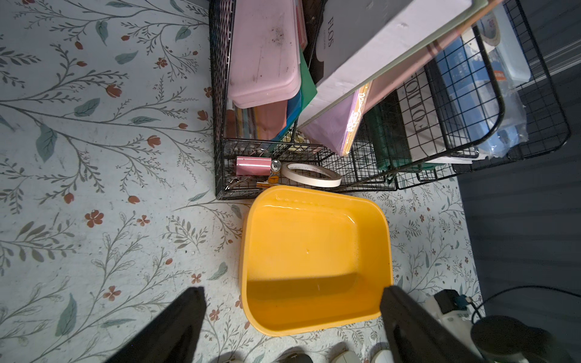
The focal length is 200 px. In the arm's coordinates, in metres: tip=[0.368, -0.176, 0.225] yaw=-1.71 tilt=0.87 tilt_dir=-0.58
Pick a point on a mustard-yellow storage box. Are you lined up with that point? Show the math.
Mustard-yellow storage box: pixel (314, 260)
Spot straight below the gripper: (219, 263)
Error right in the picture ≈ 0.148 m
Error up in the picture ≈ 0.001 m
Picture right, in the arm's axes = (cos(yaw), sin(yaw)) = (cos(-1.71), sin(-1.71)) = (-0.139, -0.990)
Picture up, in the arm's axes = (-sin(yaw), cos(yaw)) = (0.990, -0.139)
Move = error right × picture right + error up × picture up = 0.148 × (-0.139, -0.990) + 0.001 × (0.990, -0.139) = (-0.020, -0.147) m
Target = tip + move = (0.368, -0.176) + (-0.020, -0.147) = (0.348, -0.323) m
Length of the move = √((-0.020)² + (-0.147)²) = 0.148 m
Lined up (within 0.02 m)? 0.148 ≥ 0.02, so no
